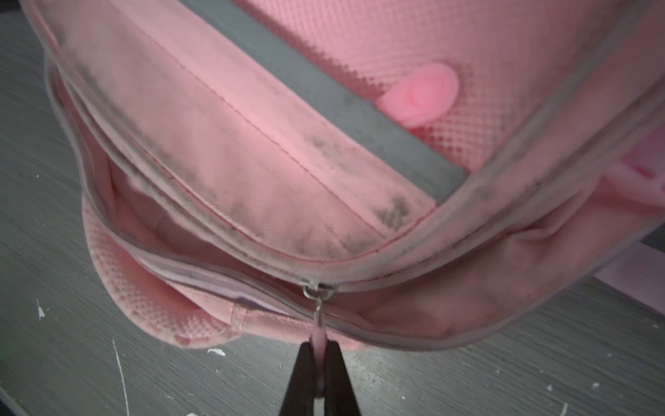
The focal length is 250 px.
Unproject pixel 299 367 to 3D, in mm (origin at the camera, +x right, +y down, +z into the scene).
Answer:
(-10, 46, 75)

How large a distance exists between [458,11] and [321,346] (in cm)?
9.7

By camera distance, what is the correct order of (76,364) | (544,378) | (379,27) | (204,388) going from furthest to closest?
(76,364) > (204,388) > (544,378) > (379,27)

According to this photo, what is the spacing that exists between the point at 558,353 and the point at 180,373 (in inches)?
10.45

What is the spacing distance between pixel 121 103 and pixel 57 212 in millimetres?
241

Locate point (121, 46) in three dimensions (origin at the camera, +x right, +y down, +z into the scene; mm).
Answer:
(-76, -55, 86)

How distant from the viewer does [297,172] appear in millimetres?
79

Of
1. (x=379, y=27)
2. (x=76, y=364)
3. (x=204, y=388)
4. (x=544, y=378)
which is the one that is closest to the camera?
(x=379, y=27)

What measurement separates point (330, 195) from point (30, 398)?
408mm

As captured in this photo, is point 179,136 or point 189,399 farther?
point 189,399

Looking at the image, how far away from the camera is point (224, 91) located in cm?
8.0

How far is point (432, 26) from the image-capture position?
0.208ft

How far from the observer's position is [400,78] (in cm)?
6.6

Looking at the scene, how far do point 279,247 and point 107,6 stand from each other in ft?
0.352

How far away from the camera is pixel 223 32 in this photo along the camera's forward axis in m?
0.075

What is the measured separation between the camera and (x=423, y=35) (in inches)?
2.52

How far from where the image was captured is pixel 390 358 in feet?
0.532

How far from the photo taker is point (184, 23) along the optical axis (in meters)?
0.078

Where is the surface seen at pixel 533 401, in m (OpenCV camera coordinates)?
(0.115, 0.104, 0.145)

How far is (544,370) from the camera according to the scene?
0.472 feet

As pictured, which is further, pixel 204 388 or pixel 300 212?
pixel 204 388

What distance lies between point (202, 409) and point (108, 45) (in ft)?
0.778

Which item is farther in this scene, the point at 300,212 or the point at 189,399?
the point at 189,399
